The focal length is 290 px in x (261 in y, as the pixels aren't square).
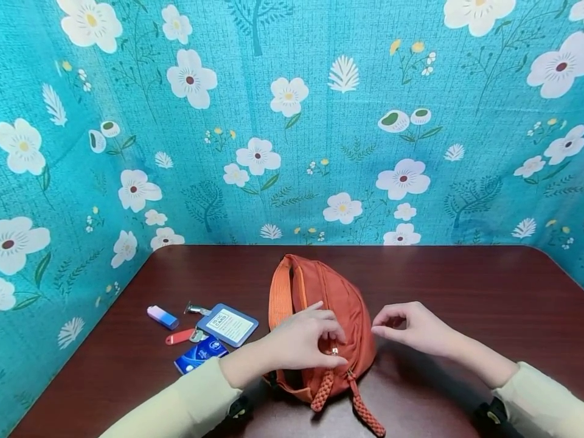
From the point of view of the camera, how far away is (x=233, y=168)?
0.628 meters

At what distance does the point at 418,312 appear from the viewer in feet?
1.329

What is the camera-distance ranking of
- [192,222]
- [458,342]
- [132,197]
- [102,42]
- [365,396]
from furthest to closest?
[192,222], [132,197], [102,42], [365,396], [458,342]

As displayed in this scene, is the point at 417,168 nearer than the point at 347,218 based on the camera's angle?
Yes

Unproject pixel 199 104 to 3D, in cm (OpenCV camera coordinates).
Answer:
(-17.3, -23.9, 54.6)

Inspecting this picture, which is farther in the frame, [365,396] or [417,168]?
[417,168]

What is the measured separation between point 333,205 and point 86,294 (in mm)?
532

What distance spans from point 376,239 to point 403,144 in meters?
0.279

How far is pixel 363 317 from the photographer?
19.83 inches

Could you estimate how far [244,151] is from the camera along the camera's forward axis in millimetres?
599

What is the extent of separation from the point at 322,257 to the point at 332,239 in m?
0.061

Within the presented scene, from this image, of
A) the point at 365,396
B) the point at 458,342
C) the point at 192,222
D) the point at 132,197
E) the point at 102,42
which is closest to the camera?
the point at 458,342

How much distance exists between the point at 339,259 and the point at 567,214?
1.804 ft

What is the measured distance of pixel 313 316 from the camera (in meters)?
0.426

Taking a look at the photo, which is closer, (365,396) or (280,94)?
(365,396)

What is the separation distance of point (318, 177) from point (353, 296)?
0.942 feet

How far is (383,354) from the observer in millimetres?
483

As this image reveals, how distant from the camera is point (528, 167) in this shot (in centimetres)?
58.3

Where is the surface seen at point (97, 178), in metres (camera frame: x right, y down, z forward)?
(-0.355, -0.083, 0.539)

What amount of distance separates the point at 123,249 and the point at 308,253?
1.423 feet

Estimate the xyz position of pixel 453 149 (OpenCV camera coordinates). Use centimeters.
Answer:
(33.5, -15.9, 58.4)

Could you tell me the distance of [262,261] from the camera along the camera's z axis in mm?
813

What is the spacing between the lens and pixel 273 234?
0.752 m
